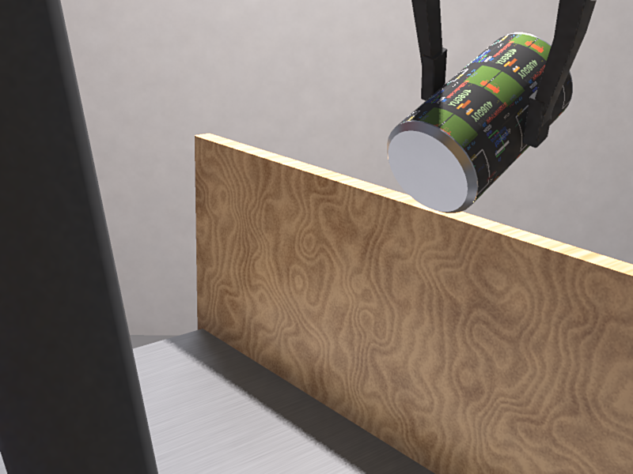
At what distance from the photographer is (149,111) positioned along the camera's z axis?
2.68m

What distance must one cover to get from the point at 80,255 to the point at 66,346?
0.086 feet

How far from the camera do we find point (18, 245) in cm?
21.1

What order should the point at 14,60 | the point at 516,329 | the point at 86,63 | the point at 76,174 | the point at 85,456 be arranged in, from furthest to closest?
the point at 86,63 → the point at 516,329 → the point at 85,456 → the point at 76,174 → the point at 14,60

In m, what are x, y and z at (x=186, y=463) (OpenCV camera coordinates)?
(-0.113, 0.197, 0.723)

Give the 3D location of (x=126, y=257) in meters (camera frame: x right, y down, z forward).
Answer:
(-0.647, 0.072, 2.836)

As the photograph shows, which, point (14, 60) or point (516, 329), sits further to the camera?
point (516, 329)

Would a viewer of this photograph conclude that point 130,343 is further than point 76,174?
Yes

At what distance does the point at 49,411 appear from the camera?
0.769ft

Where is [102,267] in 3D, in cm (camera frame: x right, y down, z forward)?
(-6.0, 0.9, 23.2)

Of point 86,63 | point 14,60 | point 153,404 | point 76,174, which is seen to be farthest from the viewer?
point 86,63

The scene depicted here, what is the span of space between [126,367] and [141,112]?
252.4 centimetres

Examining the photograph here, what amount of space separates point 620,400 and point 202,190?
52.4cm

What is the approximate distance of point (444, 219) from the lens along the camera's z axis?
0.66m

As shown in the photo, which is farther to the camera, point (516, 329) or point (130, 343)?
point (516, 329)

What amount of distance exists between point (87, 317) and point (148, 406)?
60.9 centimetres

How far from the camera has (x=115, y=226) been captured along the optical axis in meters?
2.80

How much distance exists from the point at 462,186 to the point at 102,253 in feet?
0.97

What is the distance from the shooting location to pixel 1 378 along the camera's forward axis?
0.23 m

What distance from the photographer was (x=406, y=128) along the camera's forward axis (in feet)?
1.61

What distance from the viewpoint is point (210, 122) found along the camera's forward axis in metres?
2.70

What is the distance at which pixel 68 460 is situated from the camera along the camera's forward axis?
9.56 inches

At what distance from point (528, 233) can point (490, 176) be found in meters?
0.14
